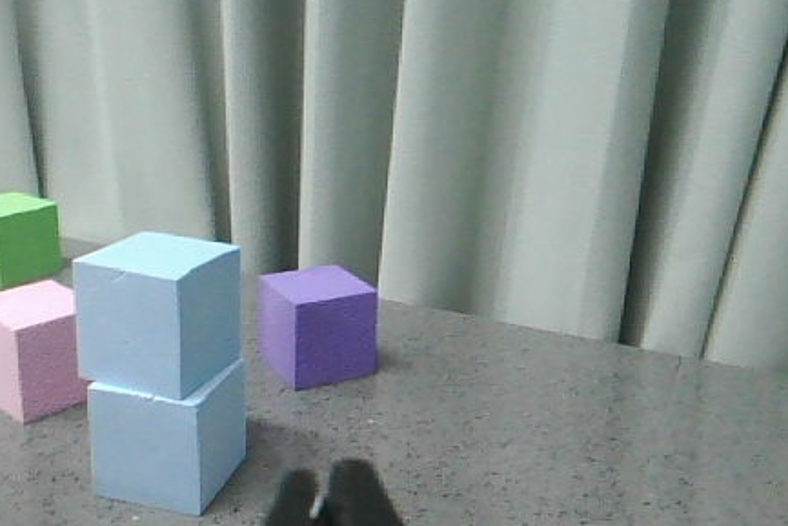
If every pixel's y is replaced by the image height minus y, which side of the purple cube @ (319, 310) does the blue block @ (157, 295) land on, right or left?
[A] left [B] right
A
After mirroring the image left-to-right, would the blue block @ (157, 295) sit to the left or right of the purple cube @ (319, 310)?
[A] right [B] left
A
